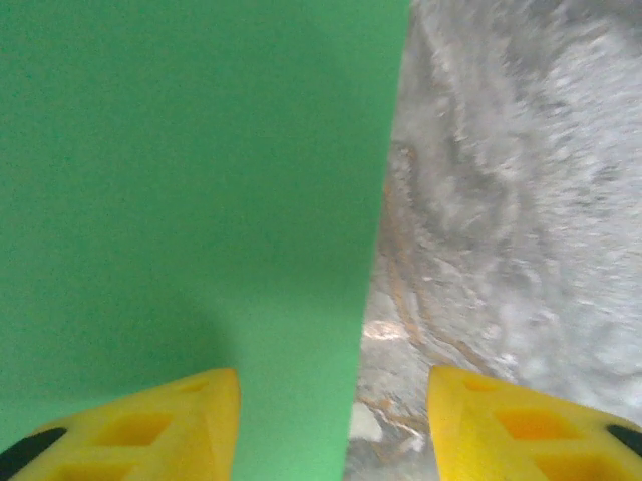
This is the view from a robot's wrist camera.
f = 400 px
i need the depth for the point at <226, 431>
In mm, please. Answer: Its depth is about 83 millimetres.
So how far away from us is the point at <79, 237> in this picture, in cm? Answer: 8.3 centimetres from the camera.
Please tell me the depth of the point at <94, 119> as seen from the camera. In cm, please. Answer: About 7.6 centimetres from the camera.
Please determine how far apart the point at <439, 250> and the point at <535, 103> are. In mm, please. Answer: My estimate is 45 millimetres.
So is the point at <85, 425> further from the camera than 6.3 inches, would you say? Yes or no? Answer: no
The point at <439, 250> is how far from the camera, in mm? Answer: The depth is 109 millimetres.
